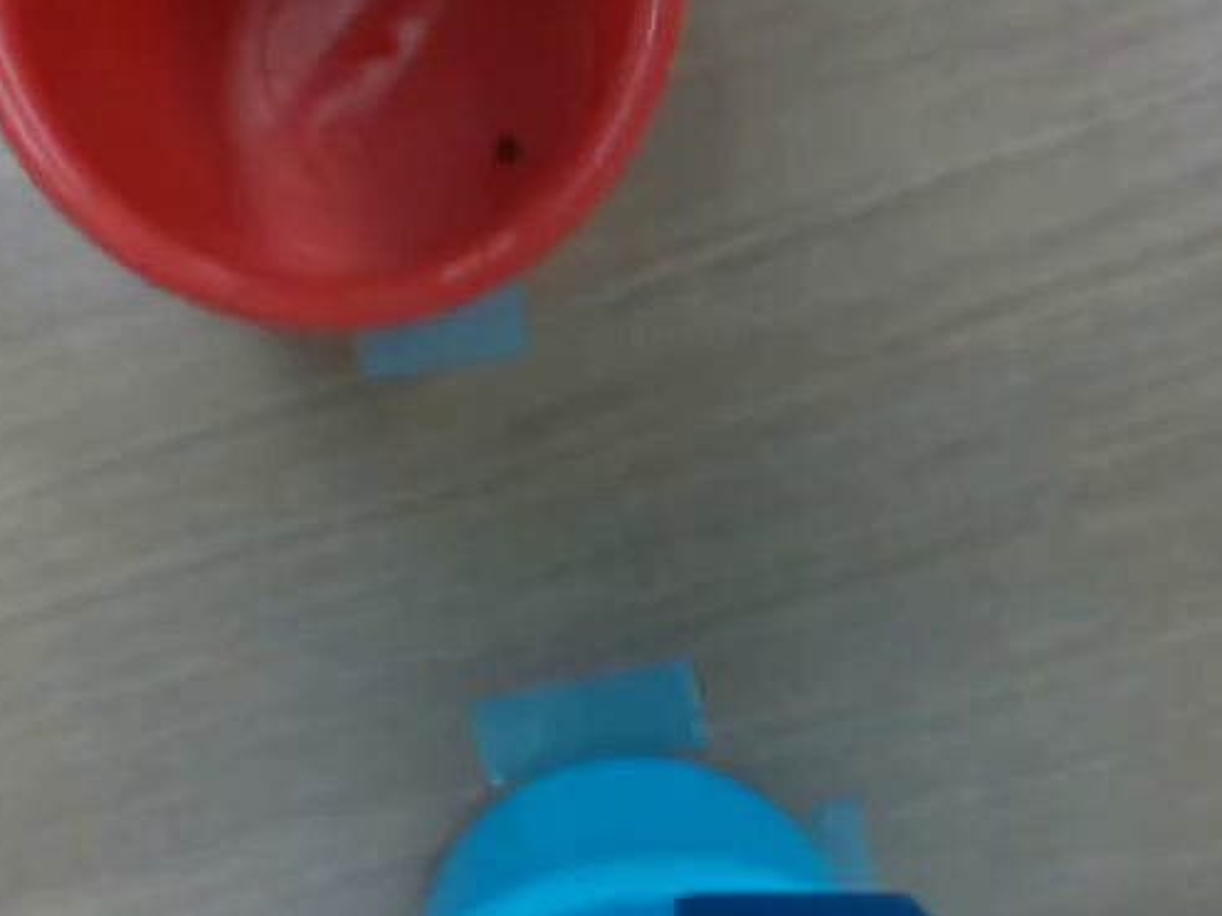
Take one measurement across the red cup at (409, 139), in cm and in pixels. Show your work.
Real size ≈ 8.4 cm
Opposite edges: (8, 139), (638, 139)
Apparent size = 638 − 8 = 630 px
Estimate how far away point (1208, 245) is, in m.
0.272
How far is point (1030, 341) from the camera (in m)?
0.276
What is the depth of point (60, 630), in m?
0.292
